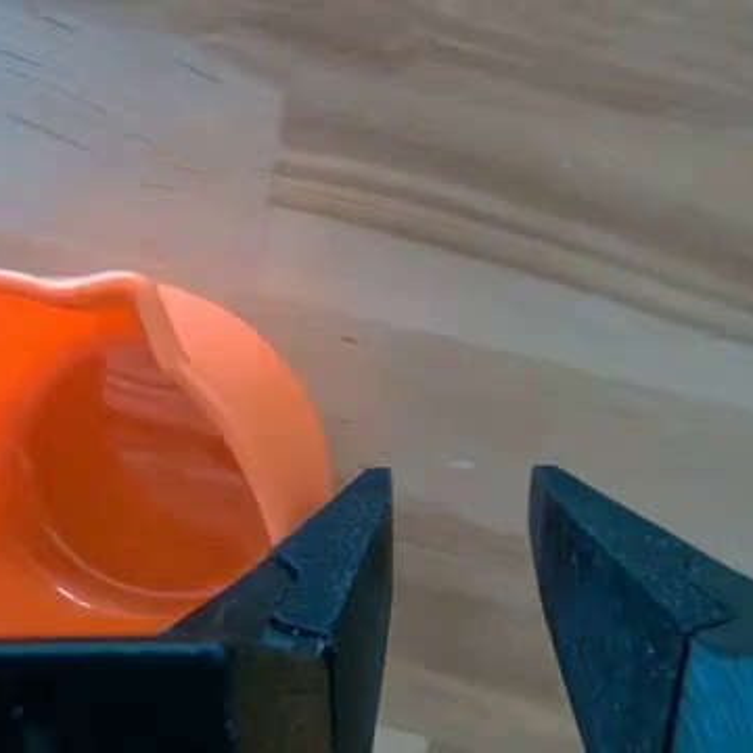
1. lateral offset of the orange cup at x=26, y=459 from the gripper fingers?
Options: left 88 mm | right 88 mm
left 88 mm
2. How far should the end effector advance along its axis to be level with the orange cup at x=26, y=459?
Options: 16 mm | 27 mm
27 mm
